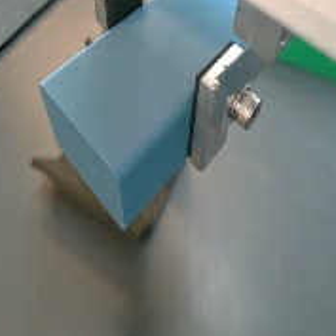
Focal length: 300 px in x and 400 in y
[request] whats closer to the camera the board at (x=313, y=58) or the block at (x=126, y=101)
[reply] the block
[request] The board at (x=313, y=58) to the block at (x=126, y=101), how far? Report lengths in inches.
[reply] 14.0 in
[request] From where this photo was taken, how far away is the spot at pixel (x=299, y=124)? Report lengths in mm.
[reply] 360 mm
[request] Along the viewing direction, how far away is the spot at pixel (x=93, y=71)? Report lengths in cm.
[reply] 11.8 cm
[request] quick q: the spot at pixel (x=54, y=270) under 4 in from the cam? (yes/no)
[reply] no
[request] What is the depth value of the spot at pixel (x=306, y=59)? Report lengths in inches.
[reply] 15.6 in
